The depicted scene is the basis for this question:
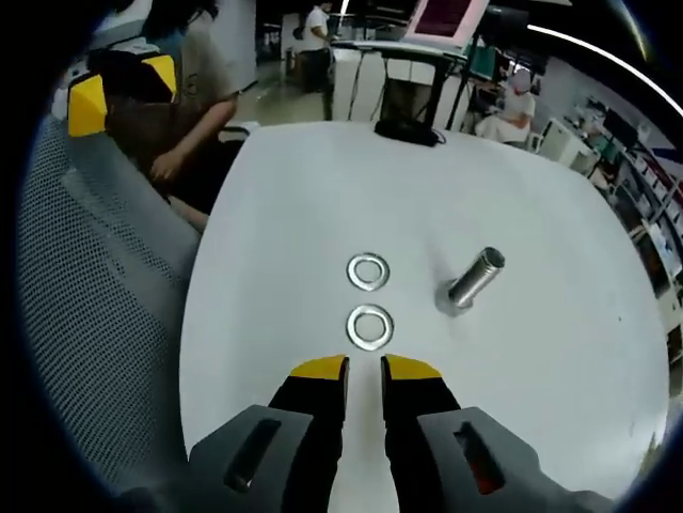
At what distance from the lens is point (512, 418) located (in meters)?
0.120

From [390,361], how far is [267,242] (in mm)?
160

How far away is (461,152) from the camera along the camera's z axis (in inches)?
14.12

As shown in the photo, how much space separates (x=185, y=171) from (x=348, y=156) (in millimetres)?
455

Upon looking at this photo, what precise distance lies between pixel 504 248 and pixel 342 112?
6.164 ft

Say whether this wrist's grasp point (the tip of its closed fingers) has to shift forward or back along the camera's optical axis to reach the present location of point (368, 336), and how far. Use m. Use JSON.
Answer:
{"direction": "forward", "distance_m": 0.033}

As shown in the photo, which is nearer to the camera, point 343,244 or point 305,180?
point 343,244

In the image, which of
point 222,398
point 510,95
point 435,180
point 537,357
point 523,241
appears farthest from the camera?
point 510,95

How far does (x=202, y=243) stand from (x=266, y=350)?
135 mm

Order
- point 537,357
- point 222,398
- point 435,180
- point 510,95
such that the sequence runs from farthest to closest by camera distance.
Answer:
point 510,95, point 435,180, point 537,357, point 222,398

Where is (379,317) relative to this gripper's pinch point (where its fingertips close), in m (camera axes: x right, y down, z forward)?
(0.006, -0.008, 0.042)

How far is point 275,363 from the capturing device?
142mm

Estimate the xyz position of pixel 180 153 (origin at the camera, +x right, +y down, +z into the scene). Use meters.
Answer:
(-0.439, -0.255, 0.390)

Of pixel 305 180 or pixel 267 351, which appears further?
pixel 305 180

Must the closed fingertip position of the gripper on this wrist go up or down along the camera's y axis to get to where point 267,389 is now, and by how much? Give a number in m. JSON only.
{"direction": "down", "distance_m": 0.038}

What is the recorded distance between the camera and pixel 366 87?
4.718 ft

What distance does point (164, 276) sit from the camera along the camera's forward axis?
156 millimetres

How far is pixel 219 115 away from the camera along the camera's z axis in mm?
468

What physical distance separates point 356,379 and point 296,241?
0.436 feet

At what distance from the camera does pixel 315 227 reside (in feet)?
0.716

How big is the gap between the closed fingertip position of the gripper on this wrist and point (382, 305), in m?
0.053

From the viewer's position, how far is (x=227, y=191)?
24.3 cm

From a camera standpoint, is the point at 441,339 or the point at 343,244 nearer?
the point at 441,339

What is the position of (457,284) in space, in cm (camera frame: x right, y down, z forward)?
(7.7, 2.2, 16.1)

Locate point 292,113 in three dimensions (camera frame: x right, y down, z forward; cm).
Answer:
(-76.6, -168.8, 222.6)

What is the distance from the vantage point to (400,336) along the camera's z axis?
163 mm

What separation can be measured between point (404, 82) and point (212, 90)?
1611 millimetres
